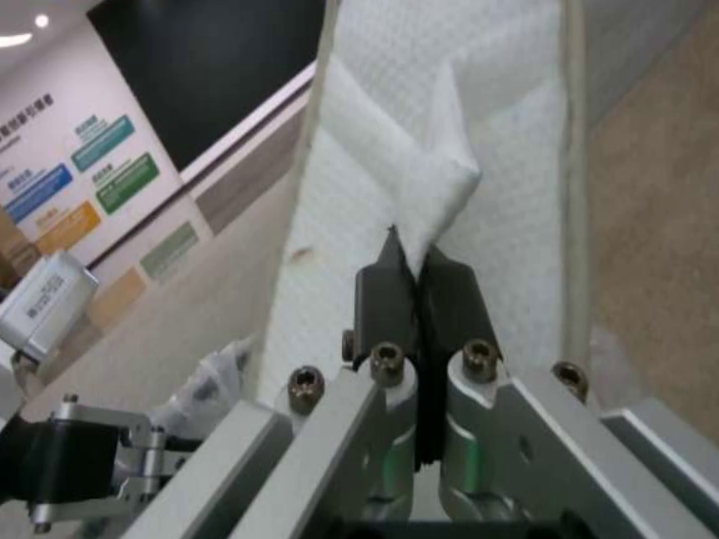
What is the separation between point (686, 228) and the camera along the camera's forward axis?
0.601 m

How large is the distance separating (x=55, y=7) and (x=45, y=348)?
5.978 metres

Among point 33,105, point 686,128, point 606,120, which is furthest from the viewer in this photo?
point 33,105

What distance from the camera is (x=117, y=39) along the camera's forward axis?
490.0 cm

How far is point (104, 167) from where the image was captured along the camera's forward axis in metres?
5.093

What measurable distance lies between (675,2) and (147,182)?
17.859ft

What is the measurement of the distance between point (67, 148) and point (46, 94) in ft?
1.705

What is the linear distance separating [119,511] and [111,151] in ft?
19.356

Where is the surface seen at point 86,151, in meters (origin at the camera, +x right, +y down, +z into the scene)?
(-3.436, -1.114, 5.067)

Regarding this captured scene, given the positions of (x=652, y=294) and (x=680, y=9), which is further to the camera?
(x=680, y=9)

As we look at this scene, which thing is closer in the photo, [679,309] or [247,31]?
[679,309]

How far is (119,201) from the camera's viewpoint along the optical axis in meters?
5.167

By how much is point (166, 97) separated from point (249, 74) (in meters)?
1.072

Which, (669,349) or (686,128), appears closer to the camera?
(669,349)

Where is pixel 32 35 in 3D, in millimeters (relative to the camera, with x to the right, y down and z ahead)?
(-3780, -2029, 4643)

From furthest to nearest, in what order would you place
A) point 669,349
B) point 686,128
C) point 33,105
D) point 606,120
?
point 33,105, point 606,120, point 686,128, point 669,349

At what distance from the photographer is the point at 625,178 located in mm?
758

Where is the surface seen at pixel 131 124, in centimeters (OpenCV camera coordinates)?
(-294.1, -139.9, 518.1)

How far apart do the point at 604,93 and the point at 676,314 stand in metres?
0.668

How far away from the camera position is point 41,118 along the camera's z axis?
4885 mm

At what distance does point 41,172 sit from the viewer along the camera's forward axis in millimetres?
4948

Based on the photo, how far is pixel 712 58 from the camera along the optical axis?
0.837 metres

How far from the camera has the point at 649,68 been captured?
96.8 centimetres
